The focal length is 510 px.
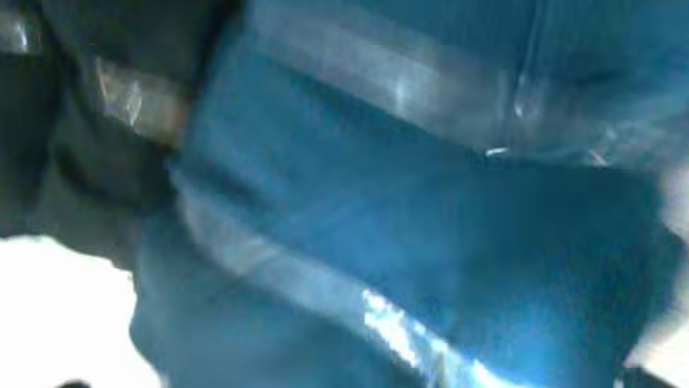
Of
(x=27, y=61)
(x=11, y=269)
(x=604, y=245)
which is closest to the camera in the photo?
(x=604, y=245)

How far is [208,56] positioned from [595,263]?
123 mm

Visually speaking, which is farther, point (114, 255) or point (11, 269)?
point (11, 269)

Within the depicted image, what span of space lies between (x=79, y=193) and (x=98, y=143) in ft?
0.07

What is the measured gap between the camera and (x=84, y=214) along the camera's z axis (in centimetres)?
18.2

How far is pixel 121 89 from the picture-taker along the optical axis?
0.544 feet

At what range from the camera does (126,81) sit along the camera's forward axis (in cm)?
16.4

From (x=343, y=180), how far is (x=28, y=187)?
13.0cm

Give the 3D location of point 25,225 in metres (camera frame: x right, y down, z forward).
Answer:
(-0.127, 0.013, 0.197)

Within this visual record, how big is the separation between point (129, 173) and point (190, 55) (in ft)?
0.16

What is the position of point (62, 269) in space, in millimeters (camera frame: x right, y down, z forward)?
(-152, 41, 266)

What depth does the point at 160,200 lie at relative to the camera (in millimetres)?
173

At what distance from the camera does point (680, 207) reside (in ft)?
0.59

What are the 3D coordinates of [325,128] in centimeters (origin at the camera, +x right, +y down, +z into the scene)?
(-0.5, -1.8, 13.8)

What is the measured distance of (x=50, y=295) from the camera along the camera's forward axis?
273 millimetres

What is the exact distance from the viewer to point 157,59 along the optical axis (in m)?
0.16

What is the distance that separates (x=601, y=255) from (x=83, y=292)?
251 mm

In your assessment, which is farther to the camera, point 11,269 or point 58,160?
point 11,269

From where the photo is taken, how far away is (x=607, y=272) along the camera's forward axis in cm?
12.3

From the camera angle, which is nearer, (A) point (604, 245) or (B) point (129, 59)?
(A) point (604, 245)

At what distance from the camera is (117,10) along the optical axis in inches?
6.10

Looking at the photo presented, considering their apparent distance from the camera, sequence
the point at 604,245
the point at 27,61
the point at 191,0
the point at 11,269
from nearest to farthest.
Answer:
the point at 604,245
the point at 191,0
the point at 27,61
the point at 11,269

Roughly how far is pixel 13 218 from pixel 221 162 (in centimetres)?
11.0
